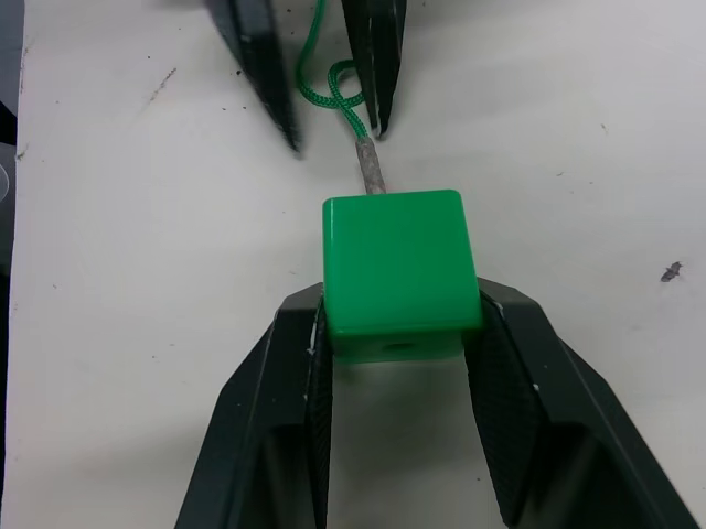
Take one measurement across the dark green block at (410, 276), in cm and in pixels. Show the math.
Real span ≈ 2.7 cm
Edge pixels: (324, 282), (474, 272)
Span in the image = √((474 − 324)² + (282 − 272)²) = 150 px
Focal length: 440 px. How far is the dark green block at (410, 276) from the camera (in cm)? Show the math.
Distance = focal length × real span ÷ span in the image = 440 × 2.7 ÷ 150 = 7.9 cm
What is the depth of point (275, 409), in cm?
6.0
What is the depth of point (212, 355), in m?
0.101
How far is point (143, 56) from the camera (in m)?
0.139
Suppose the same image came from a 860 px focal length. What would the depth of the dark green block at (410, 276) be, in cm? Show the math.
Distance = focal length × real span ÷ span in the image = 860 × 2.7 ÷ 150 = 15.5 cm
